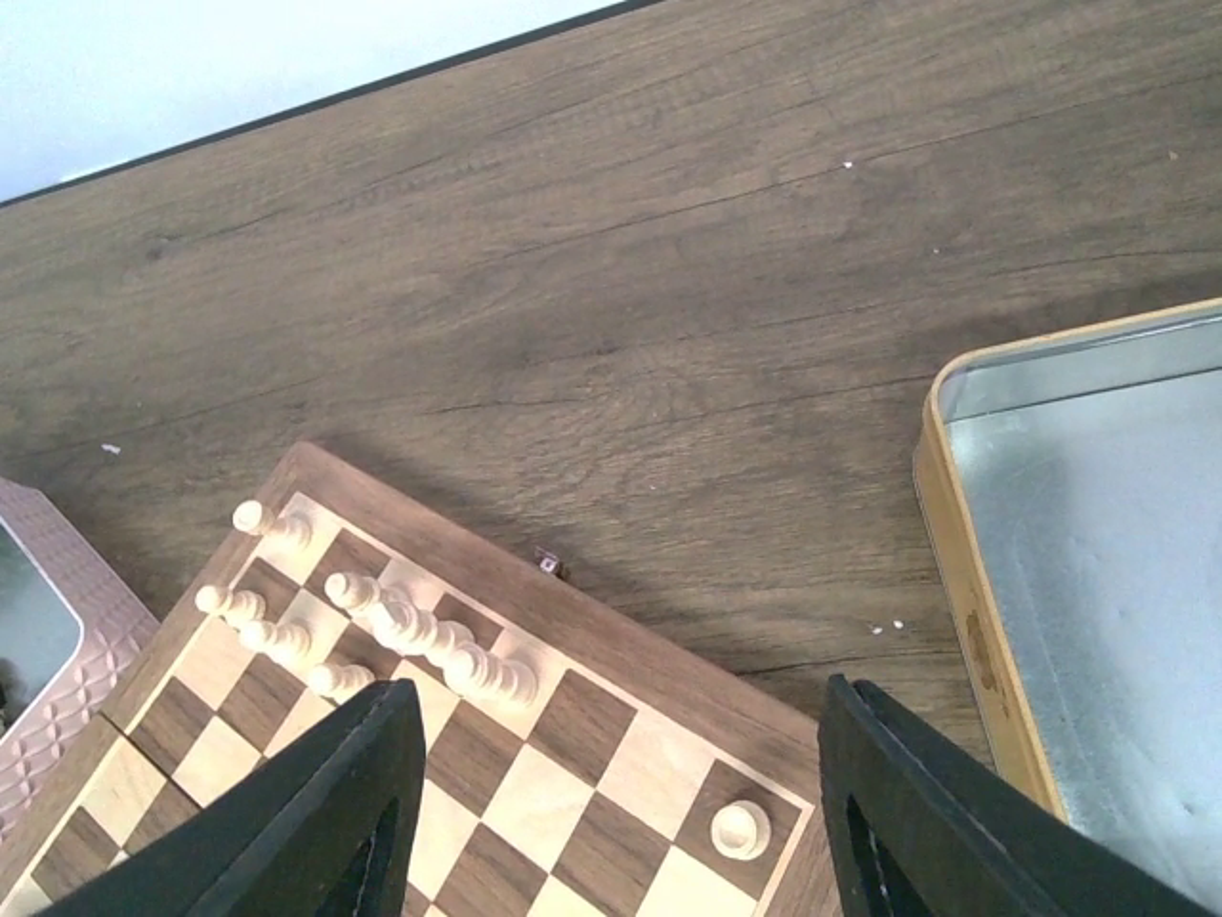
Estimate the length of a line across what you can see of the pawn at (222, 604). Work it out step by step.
True span ≈ 2.8 cm
Edge pixels: (194, 600), (264, 611)
Apparent span = sqrt((264 - 194)^2 + (611 - 600)^2) = 71 px
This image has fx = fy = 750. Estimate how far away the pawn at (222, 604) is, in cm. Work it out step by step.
Depth = focal length * true span / apparent span = 750 * 2.8 / 71 = 29.6 cm
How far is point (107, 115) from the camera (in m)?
0.537
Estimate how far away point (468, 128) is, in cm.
45.3
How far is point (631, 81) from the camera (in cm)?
43.2
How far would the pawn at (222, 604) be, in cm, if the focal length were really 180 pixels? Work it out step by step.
Depth = focal length * true span / apparent span = 180 * 2.8 / 71 = 7.1 cm
